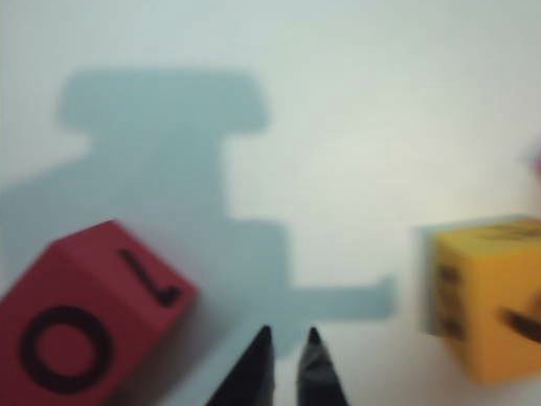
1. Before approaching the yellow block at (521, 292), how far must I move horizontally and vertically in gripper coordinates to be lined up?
Right by 7.4 cm / down by 4.4 cm.
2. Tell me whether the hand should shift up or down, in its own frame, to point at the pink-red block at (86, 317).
Down.
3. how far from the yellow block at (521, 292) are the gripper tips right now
Roughly 10.5 cm.
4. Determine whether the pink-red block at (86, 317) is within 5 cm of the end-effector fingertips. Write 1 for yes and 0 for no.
0
